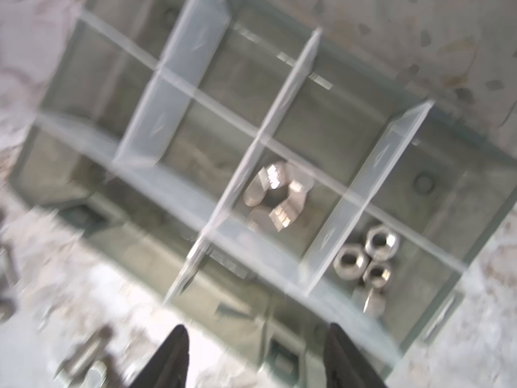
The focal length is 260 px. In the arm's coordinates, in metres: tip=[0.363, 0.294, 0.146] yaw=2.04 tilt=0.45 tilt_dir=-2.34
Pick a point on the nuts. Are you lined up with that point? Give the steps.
Nuts: at (351, 271)
Going straight down, the gripper lands at: (275, 255)
Error right in the picture ≈ 0.059 m
Error up in the picture ≈ -0.011 m
Picture right, in the arm's axes = (cos(yaw), sin(yaw)) = (cos(2.04), sin(2.04)) = (-0.452, 0.892)
Picture up, in the arm's axes = (-sin(yaw), cos(yaw)) = (-0.892, -0.452)
Move = error right × picture right + error up × picture up = 0.059 × (-0.452, 0.892) + (-0.011) × (-0.892, -0.452) = (-0.017, 0.058) m
Goal = tip + move = (0.363, 0.294) + (-0.017, 0.058) = (0.346, 0.352) m
Length of the move = √((-0.017)² + 0.058²) = 0.060 m
Lined up (within 0.02 m)? 0.060 ≥ 0.02, so no
